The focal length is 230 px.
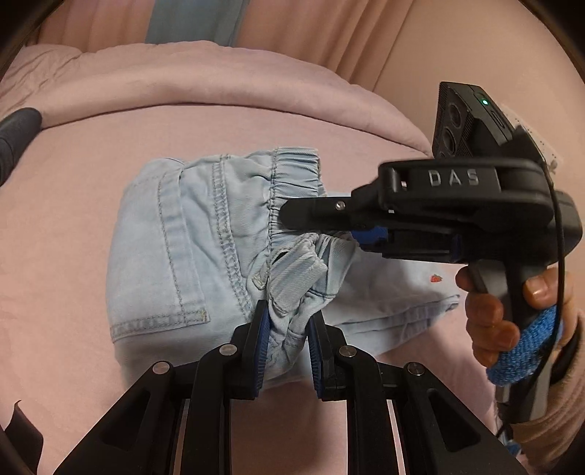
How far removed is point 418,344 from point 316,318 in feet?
0.528

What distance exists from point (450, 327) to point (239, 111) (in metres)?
0.527

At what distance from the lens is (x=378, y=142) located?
54.7 cm

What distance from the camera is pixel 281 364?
121mm

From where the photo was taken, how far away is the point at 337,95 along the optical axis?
0.479 meters

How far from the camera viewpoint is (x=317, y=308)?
4.63 inches

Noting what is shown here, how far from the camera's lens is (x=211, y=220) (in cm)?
13.9

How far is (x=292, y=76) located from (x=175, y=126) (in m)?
0.343

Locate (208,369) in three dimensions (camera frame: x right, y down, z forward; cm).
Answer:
(-2.7, 4.1, 6.6)

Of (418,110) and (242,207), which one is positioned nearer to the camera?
(242,207)

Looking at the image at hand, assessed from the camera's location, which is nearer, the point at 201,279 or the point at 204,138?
the point at 201,279

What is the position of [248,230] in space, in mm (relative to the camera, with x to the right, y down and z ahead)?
(-23, -13, 137)

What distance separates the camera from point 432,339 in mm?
199

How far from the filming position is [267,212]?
0.468 feet

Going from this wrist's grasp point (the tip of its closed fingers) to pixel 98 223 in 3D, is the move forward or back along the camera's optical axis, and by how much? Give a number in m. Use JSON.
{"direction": "forward", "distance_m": 0.037}

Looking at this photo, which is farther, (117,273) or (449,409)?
(117,273)

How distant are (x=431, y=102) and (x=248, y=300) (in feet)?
3.877

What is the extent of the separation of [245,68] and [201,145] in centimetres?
31.0

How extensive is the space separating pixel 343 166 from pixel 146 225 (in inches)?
12.78

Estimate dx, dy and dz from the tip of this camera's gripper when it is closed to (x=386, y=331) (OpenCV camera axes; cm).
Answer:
(8.8, 3.6, 4.6)

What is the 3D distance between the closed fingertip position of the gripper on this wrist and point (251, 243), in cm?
4.5

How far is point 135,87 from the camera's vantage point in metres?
0.283

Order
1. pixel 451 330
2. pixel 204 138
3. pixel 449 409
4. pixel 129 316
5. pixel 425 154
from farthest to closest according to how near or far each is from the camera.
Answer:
pixel 425 154, pixel 204 138, pixel 451 330, pixel 129 316, pixel 449 409

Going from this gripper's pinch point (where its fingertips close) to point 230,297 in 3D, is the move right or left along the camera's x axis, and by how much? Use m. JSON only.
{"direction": "left", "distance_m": 0.032}

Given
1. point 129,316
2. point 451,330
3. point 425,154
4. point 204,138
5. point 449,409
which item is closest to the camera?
point 449,409

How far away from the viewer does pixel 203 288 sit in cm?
12.6

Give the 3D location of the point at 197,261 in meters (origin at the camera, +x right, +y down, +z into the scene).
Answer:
(-0.055, 0.007, 0.132)
